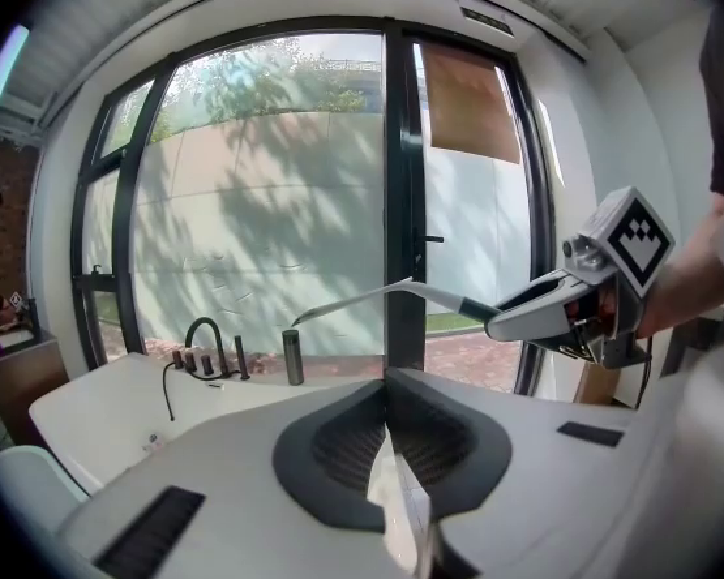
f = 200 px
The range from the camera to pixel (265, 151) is 818 millimetres.
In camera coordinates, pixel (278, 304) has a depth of 935 millimetres.
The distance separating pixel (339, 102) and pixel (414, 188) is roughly 631 millimetres.
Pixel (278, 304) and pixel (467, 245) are 996 millimetres apart.
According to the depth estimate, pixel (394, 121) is 766 millimetres from the camera.
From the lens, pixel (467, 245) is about 910 millimetres away.
